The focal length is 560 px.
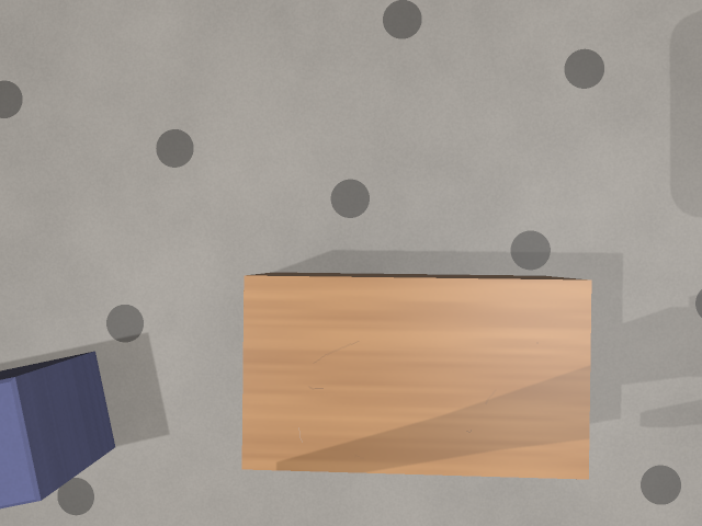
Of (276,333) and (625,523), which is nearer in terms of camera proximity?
(276,333)

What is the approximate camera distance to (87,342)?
161mm

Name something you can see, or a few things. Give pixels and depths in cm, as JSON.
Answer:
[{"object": "block", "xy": [417, 374], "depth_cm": 12.3}]

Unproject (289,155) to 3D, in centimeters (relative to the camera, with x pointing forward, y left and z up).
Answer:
(15.8, 1.8, 3.1)

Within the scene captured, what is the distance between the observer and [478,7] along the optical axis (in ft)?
0.511

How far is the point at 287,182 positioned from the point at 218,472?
0.279 feet

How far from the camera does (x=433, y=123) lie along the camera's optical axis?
0.513ft

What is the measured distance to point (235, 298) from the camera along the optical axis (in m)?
0.159

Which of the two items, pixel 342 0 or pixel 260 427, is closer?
pixel 260 427

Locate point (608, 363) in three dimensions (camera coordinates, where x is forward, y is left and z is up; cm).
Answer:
(15.4, -7.1, -2.8)

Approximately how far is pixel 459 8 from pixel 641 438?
0.129 metres

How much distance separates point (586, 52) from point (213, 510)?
166 millimetres

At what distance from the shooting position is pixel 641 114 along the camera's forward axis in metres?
0.154

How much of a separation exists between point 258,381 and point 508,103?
0.100 metres

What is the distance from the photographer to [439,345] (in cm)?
12.3

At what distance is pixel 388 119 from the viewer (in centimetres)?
15.7

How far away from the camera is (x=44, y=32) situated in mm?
161
